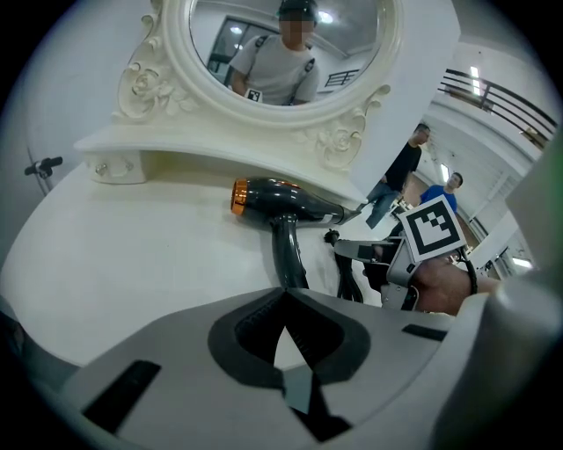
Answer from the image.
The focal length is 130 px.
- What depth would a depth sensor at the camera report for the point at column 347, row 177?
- 17.4 inches
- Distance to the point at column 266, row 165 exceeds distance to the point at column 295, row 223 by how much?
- 1.3 inches
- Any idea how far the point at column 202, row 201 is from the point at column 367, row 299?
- 14.8 inches
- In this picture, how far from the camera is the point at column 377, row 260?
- 6.6 inches
